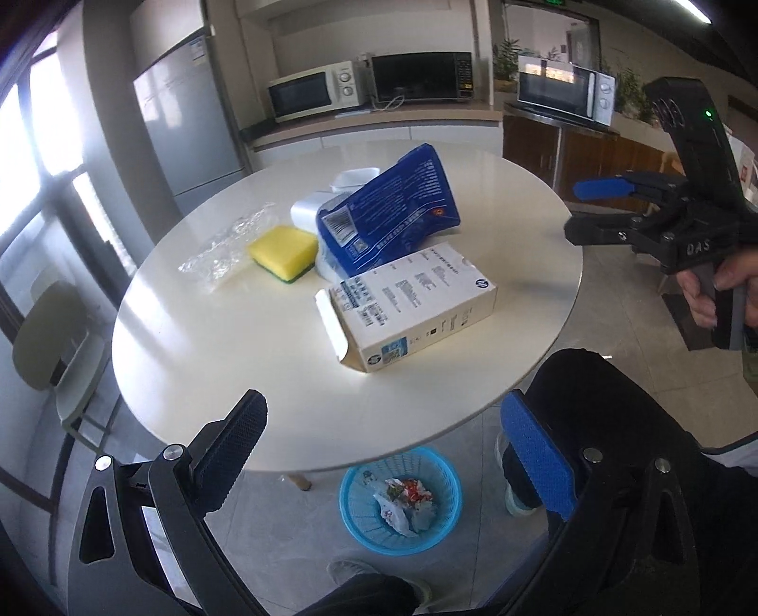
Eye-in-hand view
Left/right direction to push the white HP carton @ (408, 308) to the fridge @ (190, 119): left.
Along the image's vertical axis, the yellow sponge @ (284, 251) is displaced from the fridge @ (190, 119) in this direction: down.
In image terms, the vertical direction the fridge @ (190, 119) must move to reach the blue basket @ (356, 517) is down.
